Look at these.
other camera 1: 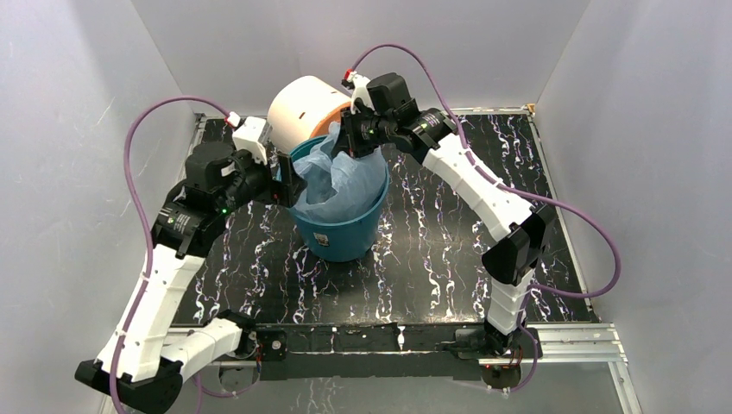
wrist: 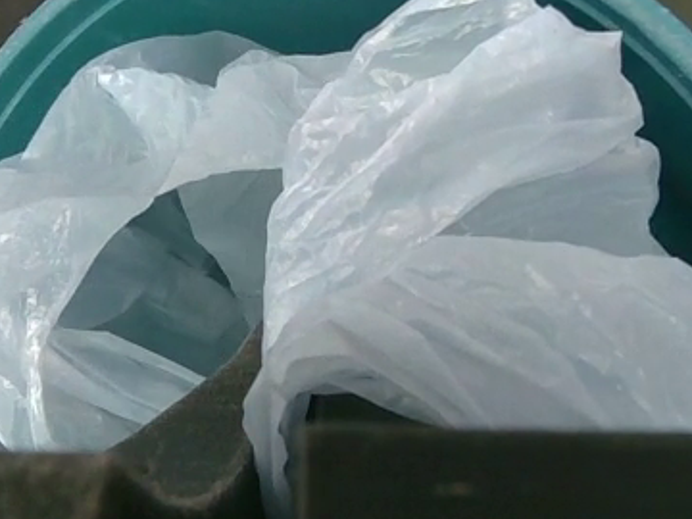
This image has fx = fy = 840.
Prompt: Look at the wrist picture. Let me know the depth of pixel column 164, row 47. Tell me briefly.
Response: About 213 mm from the camera.

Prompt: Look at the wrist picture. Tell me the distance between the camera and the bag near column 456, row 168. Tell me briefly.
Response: Depth: 116 mm.

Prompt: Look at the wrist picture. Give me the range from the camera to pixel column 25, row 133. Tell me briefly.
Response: 233 mm, roughly.

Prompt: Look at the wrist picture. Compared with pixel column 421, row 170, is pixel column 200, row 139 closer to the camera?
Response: no

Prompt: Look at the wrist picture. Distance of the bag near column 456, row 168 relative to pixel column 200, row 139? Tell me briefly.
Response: 67 mm

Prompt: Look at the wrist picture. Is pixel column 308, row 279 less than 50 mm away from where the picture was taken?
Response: no

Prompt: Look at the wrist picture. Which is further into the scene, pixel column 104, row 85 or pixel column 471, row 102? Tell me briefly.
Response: Pixel column 104, row 85 is farther.

